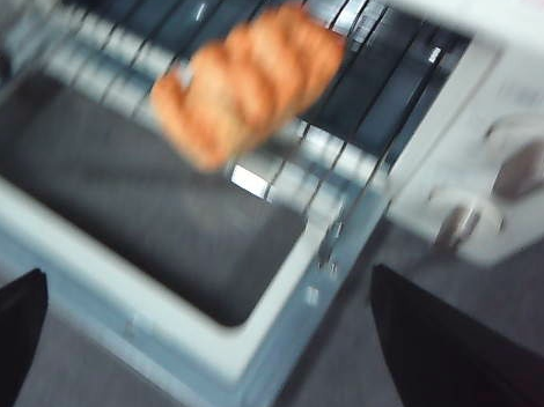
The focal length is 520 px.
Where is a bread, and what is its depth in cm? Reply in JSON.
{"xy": [257, 79], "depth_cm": 25.5}
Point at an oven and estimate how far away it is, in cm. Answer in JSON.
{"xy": [205, 276], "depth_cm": 34.3}
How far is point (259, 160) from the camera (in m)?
0.35
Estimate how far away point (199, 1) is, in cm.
41.3
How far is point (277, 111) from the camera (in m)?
0.26
